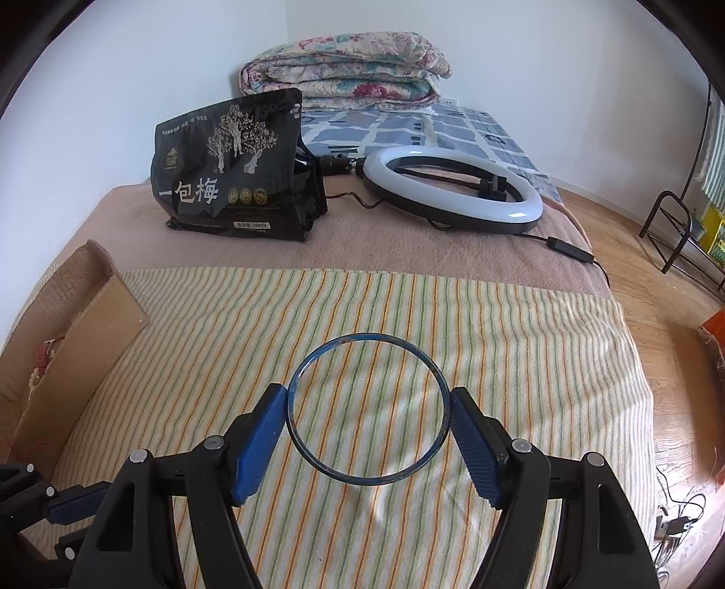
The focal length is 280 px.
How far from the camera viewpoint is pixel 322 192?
0.280 metres

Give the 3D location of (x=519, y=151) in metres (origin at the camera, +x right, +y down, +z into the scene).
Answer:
(0.422, -0.446, 0.580)

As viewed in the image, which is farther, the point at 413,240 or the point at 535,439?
the point at 413,240

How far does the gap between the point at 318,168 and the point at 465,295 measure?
19.2 cm

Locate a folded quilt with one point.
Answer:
(345,68)

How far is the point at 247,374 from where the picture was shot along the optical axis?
6.96 inches

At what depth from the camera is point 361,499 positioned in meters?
0.129

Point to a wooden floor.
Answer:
(657, 295)

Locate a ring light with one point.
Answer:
(453, 190)

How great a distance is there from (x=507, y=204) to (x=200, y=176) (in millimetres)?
346

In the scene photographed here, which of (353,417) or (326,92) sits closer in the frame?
(353,417)

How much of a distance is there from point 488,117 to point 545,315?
1.150 metres

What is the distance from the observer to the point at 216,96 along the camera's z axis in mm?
662

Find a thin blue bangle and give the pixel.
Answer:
(368, 410)

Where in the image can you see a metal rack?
[671, 227]

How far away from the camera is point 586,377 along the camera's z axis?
166mm

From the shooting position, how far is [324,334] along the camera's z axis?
197 mm

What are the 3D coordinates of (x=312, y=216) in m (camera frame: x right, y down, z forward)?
(-0.055, -0.103, 0.277)

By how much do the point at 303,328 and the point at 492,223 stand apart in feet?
0.710

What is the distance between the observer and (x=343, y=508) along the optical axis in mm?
127

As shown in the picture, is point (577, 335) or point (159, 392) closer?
point (159, 392)

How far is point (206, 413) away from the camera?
157 mm

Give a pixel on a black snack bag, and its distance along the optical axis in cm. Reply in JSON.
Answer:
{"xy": [231, 181], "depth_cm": 24.2}
